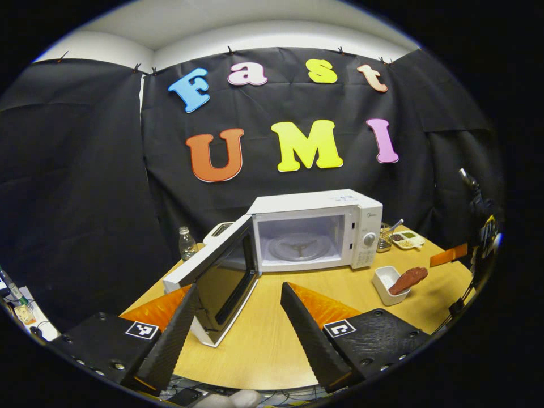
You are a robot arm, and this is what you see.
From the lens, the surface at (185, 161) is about 81.2 cm away.
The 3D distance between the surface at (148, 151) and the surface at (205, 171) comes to 34.1 cm.
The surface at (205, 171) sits 83.5 cm from the camera.
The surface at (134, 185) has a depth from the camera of 67.0 cm.
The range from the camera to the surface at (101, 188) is 51.5 cm.
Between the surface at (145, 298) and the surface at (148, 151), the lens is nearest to the surface at (145, 298).
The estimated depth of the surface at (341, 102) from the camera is 81.9 cm.
